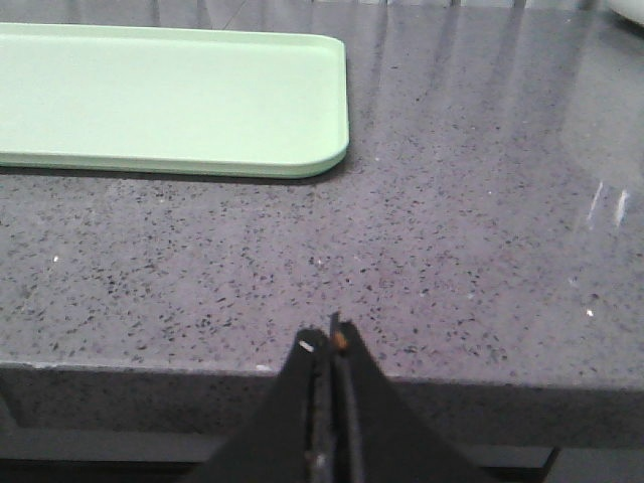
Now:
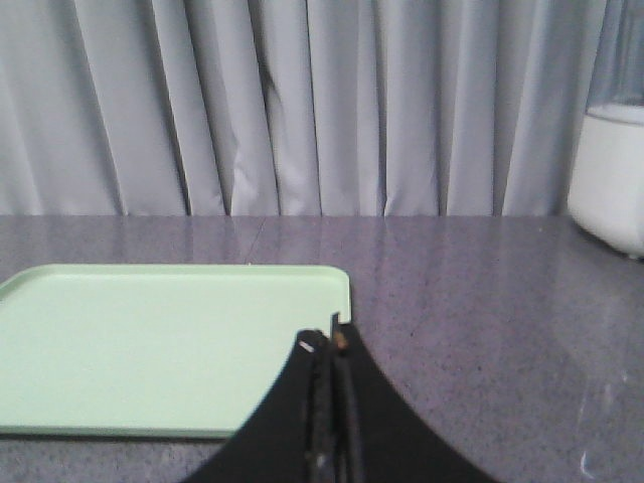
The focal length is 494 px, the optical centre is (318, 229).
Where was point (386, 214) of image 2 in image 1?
[390, 3]
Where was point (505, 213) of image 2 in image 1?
[528, 6]
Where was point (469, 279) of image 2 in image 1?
[486, 57]
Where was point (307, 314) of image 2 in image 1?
[294, 78]
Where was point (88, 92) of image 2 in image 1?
out of view
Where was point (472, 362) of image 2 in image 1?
[488, 124]
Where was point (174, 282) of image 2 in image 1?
[134, 44]
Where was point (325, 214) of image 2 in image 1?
[317, 1]
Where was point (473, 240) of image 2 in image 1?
[491, 27]
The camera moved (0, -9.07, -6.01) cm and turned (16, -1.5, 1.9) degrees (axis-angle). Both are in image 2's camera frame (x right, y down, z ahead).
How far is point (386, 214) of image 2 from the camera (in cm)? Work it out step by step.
Match in image 1: (390, 3)
Lens distortion: small
Without the rotation = (390, 3) rotated by (-16, 1.5, -1.9) degrees = (392, 152)
Disparity in y = 152 − 214 = -62 px
Pixels from centre = 152 − 229 = -77 px
Depth = (focal length × move down − pixels from centre × move ahead) / disparity = (494 × (-9.07) − (-77) × (-6.01)) / (-62) = (-4480.58 − 462.77) / (-62) = -4943.35 / (-62) = 79.7 cm
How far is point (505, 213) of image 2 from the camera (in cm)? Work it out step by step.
Match in image 1: (528, 6)
Lens distortion: small
Without the rotation = (528, 6) rotated by (-16, 1.5, -1.9) degrees = (521, 149)
Disparity in y = 149 − 213 = -64 px
Pixels from centre = 149 − 229 = -80 px
Depth = (focal length × move down − pixels from centre × move ahead) / disparity = (494 × (-9.07) − (-80) × (-6.01)) / (-64) = (-4480.58 − 480.8) / (-64) = -4961.38 / (-64) = 77.5 cm
